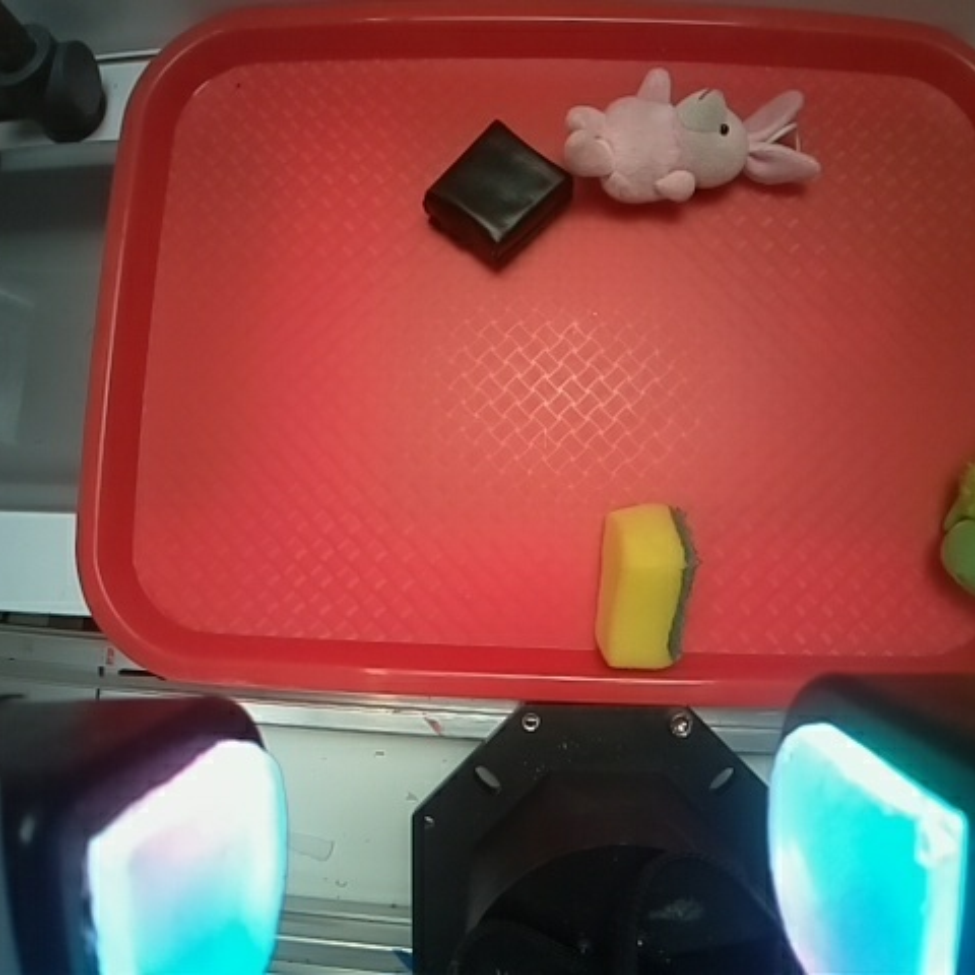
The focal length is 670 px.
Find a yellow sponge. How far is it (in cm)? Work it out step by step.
Pixel: (653, 537)
Opposite edges: (639, 667), (653, 505)
Apparent size = √((653 - 639)² + (667 - 505)²) = 163 px
Real size ≈ 6.8 cm
Distance from the camera = focal length · real size / apparent size = 670 · 6.8 / 163 = 28.0 cm
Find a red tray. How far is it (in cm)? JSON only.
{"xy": [364, 437], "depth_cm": 30.6}
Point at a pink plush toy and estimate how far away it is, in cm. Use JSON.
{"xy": [653, 151], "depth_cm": 28.9}
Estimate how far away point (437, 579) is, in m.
0.30
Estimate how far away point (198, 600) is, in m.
0.30
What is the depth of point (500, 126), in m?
0.30
